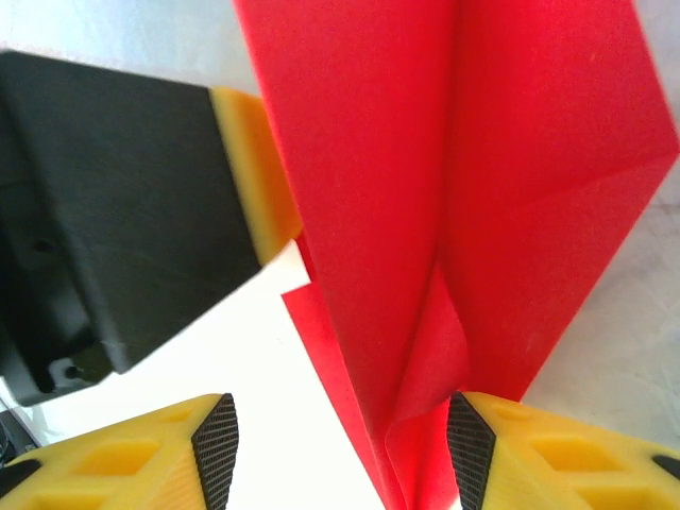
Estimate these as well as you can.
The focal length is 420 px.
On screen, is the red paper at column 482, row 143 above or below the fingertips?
Above.
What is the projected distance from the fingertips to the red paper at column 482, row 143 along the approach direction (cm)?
2.4 cm.
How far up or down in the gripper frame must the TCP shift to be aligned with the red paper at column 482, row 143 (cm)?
5.4 cm up.
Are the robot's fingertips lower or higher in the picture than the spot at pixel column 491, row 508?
Higher.
